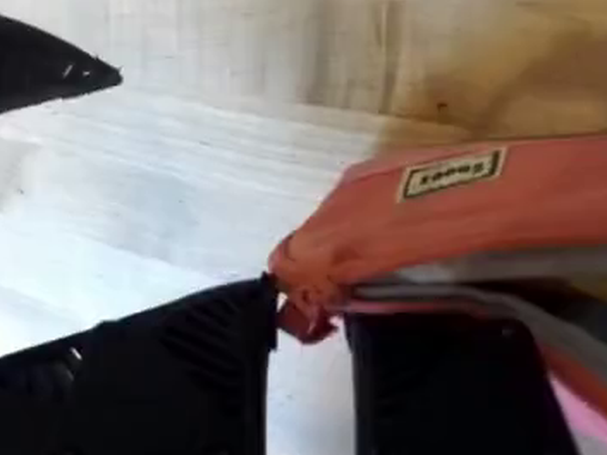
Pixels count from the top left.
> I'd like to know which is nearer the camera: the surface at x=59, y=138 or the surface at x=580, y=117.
the surface at x=580, y=117
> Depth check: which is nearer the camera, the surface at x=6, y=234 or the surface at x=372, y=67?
the surface at x=372, y=67
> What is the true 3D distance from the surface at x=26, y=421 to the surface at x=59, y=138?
about 18.3 cm
